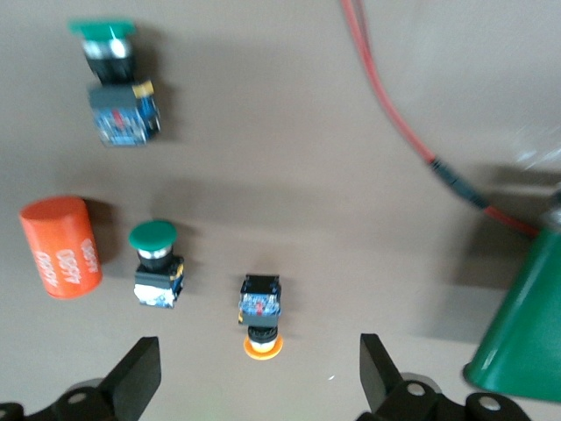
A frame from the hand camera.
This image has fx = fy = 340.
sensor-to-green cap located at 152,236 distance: 11.2 inches
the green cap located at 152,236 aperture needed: 1.5 inches
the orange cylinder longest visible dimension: 3.5 inches
